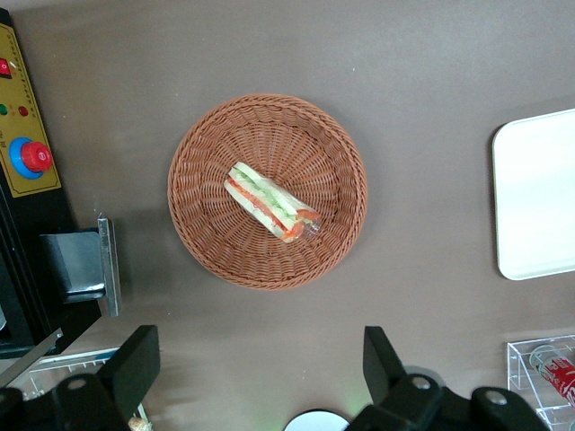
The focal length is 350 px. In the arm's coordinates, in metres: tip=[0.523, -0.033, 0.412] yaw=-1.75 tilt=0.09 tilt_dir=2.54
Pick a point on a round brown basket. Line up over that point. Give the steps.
Round brown basket: at (207, 179)
Spot straight below the gripper: (287, 202)
Offset right in the picture ~ -0.128 m
Offset up in the picture ~ 0.020 m
Picture right, in the arm's axes = (cos(yaw), sin(yaw)) = (cos(-1.75), sin(-1.75)) = (-0.178, -0.984)
Picture up, in the arm's axes = (-sin(yaw), cos(yaw)) = (0.984, -0.178)
Move = offset right * picture right + offset up * picture up = -0.128 * (-0.178, -0.984) + 0.020 * (0.984, -0.178) = (0.042, 0.122) m
New position = tip + move = (0.523, -0.033) + (0.042, 0.122) = (0.565, 0.089) m
Distance to move = sqrt(0.042**2 + 0.122**2) = 0.129 m
Lined up to begin with (within 0.02 m)? 0.129 >= 0.02, so no
